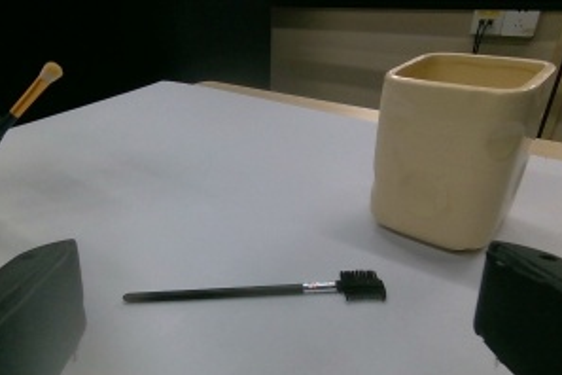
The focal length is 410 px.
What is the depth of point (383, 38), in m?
1.476
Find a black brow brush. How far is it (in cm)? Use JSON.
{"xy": [360, 285], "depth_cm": 25.1}
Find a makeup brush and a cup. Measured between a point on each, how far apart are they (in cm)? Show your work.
Makeup brush: at (52, 72), depth ≈ 28.3 cm
Cup: at (464, 99), depth ≈ 22.1 cm
Gap across the image ≈ 25.5 cm
Depth gap = 28.3 - 22.1 = 6.2 cm
Straight-line distance = sqrt(gap across the image^2 + depth gap^2) = sqrt(25.5^2 + 6.2^2) = 26.2 cm
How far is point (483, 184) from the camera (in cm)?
23.8
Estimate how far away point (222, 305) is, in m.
0.252
